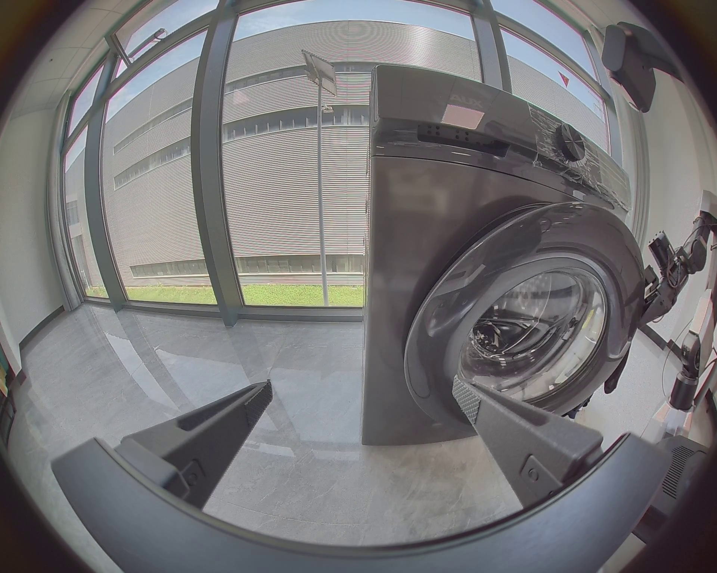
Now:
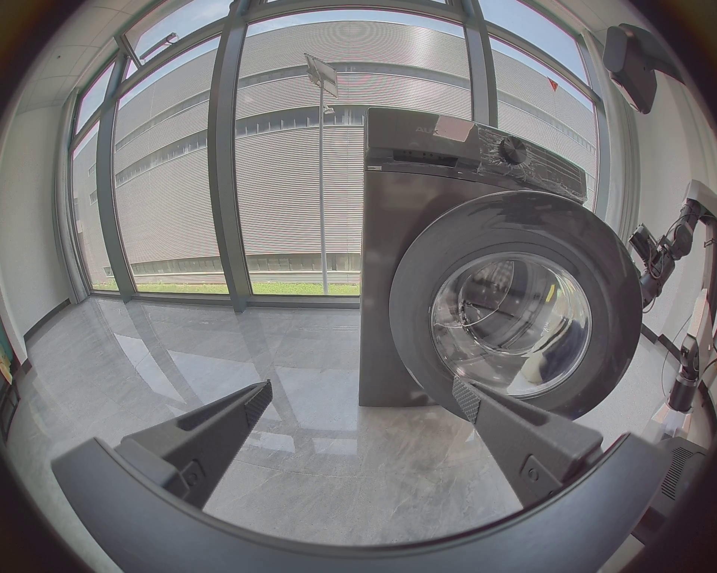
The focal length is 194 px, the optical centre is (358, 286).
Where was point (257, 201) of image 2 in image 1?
[253, 203]
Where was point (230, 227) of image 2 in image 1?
[219, 233]
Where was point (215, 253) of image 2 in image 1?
[204, 261]
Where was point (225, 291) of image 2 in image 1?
[216, 301]
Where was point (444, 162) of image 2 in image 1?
[490, 149]
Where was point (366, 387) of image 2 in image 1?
[370, 428]
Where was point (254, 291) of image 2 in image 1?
[247, 301]
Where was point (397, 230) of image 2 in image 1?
[421, 249]
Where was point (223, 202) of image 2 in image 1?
[209, 205]
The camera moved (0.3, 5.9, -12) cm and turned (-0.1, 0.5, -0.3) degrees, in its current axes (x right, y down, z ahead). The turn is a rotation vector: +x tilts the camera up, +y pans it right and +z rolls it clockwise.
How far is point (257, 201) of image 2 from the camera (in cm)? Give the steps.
Match in image 1: (253, 203)
Lens distortion: too large to triangulate
Depth ≈ 101.7 cm
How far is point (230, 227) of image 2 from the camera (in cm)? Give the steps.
Match in image 1: (219, 233)
Lens distortion: too large to triangulate
Depth ≈ 99.4 cm
